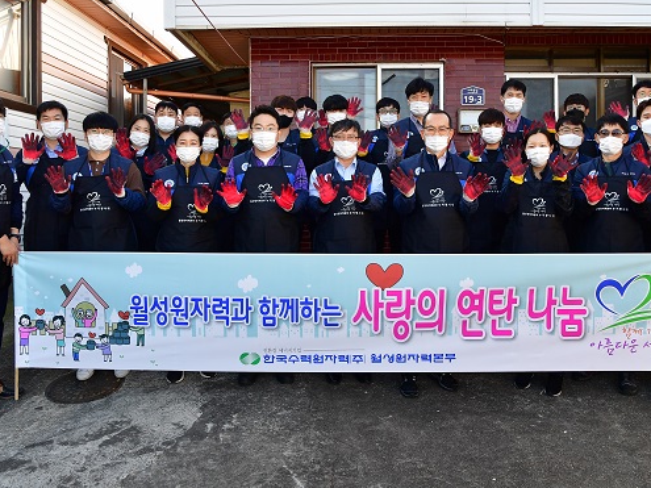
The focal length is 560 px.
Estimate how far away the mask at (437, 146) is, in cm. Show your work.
Opposite edges: (424, 144), (448, 144)
Actual size ~ 14.4 cm
Size in pixels = 448 - 424 = 24 px
Distance = focal length * actual size / size in pixels = 560 * 14.4 / 24 = 336.0 cm
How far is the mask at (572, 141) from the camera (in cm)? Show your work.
Opposite edges: (557, 139), (583, 139)
Actual size ~ 18.0 cm
Size in pixels = 583 - 557 = 26 px
Distance = focal length * actual size / size in pixels = 560 * 18.0 / 26 = 387.7 cm
